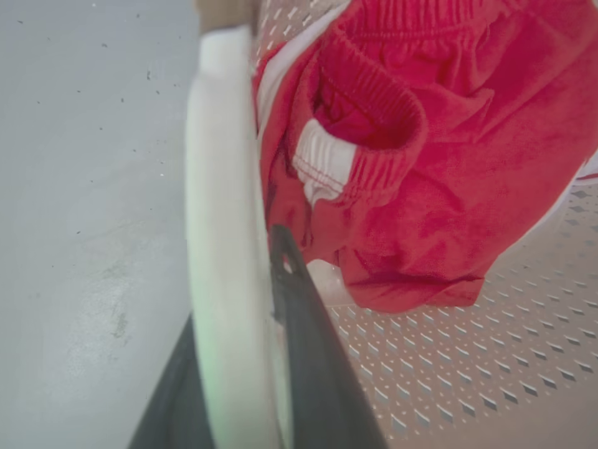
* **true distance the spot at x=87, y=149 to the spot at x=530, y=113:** 27.9 cm
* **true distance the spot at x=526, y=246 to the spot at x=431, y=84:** 18.5 cm
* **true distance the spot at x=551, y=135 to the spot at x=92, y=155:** 29.0 cm
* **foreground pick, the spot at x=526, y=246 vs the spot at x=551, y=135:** the spot at x=551, y=135
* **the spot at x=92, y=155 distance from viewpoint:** 19.6 cm
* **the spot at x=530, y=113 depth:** 18.3 cm
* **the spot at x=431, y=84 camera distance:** 16.7 cm
